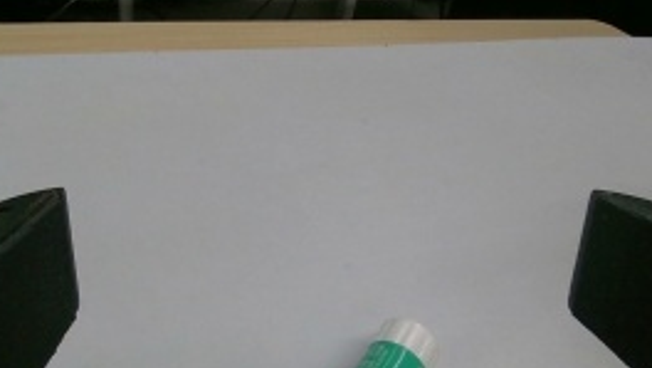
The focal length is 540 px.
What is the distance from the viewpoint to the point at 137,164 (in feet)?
0.954

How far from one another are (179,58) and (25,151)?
0.147 meters

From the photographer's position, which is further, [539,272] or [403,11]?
[403,11]

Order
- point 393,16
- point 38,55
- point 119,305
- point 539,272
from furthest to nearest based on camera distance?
point 393,16 → point 38,55 → point 539,272 → point 119,305

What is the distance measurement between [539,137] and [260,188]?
8.77 inches

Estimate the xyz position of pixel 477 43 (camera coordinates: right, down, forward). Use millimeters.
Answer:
(144, -134, 528)

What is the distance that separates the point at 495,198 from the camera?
0.332 metres

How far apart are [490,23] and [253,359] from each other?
1.772 ft

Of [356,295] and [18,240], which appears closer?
[18,240]

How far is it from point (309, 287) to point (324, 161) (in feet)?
0.332

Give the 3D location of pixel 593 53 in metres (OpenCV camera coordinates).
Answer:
(0.270, -0.132, 0.567)

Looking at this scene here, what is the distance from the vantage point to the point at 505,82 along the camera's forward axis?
467mm

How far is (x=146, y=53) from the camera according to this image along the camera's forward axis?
393mm

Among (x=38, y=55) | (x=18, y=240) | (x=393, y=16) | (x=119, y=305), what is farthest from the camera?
(x=393, y=16)

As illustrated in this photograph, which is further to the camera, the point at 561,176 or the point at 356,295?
the point at 561,176

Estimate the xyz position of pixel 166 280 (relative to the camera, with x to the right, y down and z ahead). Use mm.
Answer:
(-71, 43, 234)

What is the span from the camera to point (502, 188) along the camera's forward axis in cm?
34.1

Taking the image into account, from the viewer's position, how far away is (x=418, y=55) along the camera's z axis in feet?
1.565

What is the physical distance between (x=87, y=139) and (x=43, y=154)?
0.087 feet

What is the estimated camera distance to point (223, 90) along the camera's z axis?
1.216 feet

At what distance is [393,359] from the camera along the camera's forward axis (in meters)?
0.197

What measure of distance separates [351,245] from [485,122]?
18.4 cm

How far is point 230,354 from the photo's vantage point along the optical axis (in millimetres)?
212
